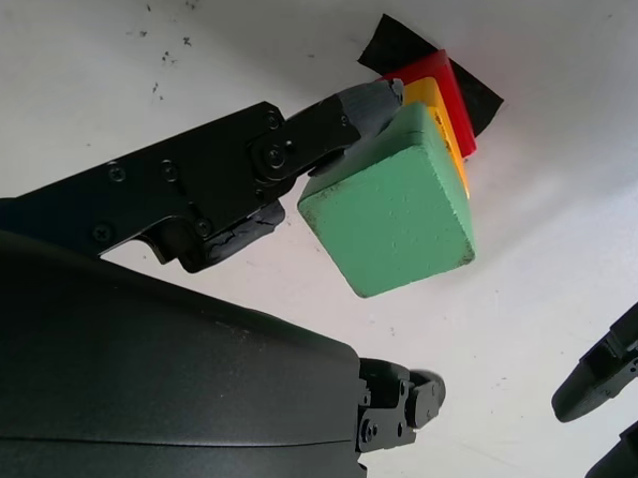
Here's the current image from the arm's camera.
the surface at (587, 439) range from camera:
35cm.
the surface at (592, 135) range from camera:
24cm.
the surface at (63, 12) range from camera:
28cm.
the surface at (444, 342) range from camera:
34cm.
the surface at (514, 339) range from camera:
32cm.
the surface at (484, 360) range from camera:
34cm.
